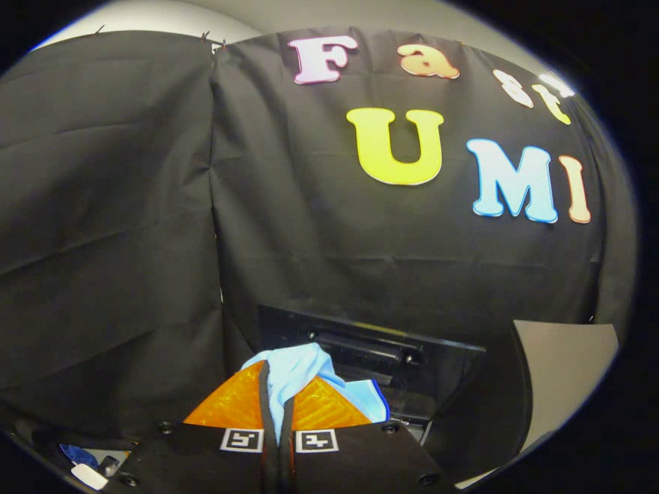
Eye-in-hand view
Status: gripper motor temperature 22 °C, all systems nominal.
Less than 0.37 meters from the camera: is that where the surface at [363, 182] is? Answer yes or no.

No

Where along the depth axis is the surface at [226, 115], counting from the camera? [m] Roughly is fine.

0.71

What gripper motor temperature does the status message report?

22 °C

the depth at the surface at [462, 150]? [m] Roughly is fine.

0.70

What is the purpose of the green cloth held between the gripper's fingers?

The cloth is light blue, not green; its purpose is not shown.

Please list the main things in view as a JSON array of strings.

["black curtain", "colorful cut-out letters", "gripper with orange fingers", "light blue cloth", "black-and-white square markers", "dark flat panel"]

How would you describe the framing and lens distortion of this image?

The image has a wide fisheye view with curved edges and dark corners.

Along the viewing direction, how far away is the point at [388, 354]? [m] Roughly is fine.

0.30

